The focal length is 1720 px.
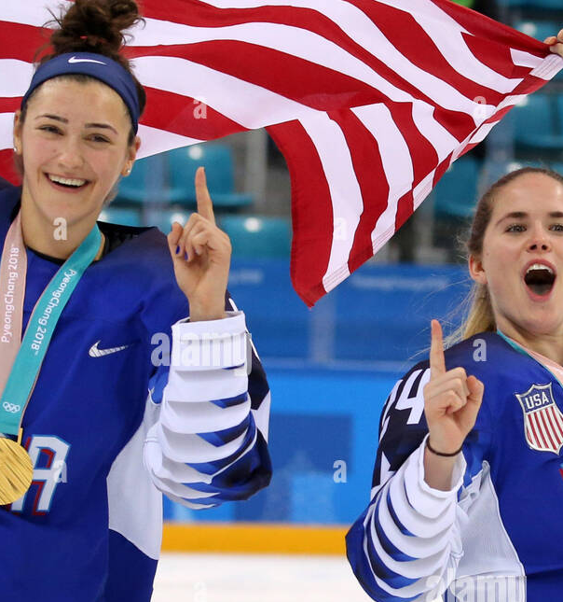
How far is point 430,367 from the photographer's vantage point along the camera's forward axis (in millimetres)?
2517

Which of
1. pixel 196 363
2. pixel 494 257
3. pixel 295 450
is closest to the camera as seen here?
pixel 196 363

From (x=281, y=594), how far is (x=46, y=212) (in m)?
6.23

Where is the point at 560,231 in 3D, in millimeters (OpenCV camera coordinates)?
(427, -105, 2663)

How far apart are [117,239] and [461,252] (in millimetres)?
721

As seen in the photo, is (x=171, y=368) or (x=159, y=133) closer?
(x=171, y=368)

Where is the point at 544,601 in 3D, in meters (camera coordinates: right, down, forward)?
(0.37, 0.42, 2.42)

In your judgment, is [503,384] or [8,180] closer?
[503,384]

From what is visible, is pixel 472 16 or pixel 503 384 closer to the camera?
pixel 503 384

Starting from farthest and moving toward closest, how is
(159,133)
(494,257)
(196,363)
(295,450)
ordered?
(295,450) > (159,133) > (494,257) > (196,363)

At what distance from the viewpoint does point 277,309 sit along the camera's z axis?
9.30 m

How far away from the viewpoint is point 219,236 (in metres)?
2.33

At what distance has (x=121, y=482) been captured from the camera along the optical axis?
8.18 ft

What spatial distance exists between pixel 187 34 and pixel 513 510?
4.50 feet

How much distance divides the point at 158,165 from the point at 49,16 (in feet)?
20.7

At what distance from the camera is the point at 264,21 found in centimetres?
347

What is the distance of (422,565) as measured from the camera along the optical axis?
2.34 metres

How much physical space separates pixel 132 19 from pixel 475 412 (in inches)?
34.1

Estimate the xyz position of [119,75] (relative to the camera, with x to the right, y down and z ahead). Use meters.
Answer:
(-0.24, -0.34, 2.60)

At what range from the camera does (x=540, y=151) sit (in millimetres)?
11372

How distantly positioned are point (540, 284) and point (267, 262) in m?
6.77

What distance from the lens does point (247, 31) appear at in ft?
11.4

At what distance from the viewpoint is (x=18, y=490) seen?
2.33 metres
